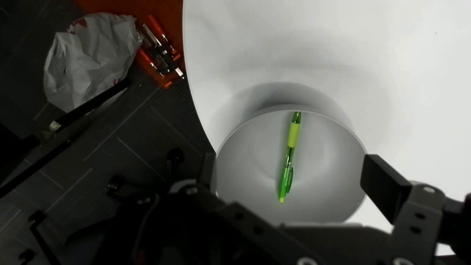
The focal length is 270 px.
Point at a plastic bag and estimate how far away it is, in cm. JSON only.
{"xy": [91, 59], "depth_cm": 81.3}
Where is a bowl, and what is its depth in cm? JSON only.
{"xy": [323, 158], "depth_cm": 34.3}
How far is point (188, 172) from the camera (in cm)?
125.1
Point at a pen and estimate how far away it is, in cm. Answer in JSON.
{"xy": [293, 136], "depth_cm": 32.8}
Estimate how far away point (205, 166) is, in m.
0.14
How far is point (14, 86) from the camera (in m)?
1.15
